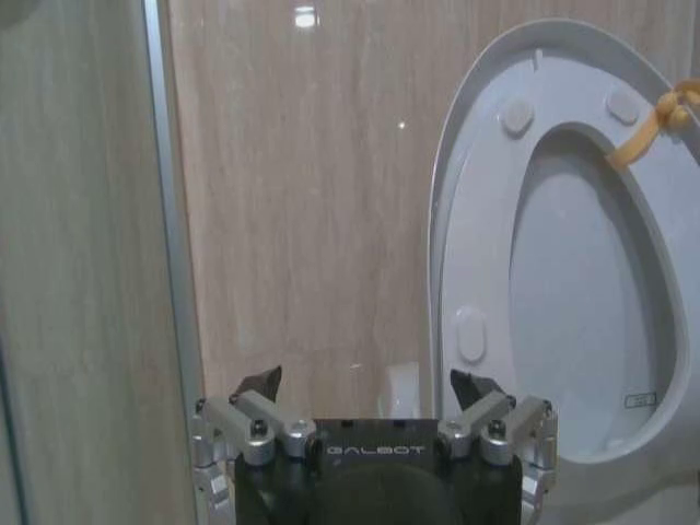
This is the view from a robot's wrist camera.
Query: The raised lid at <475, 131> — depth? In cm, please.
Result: 45.0 centimetres
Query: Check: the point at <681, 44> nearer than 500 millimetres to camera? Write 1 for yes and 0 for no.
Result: 0
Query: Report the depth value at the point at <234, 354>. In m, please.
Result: 0.747 metres
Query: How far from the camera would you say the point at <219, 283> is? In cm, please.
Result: 73.1 centimetres
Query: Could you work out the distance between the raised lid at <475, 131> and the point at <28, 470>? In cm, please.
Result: 96.4 centimetres
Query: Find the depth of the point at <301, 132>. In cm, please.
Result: 70.4 centimetres
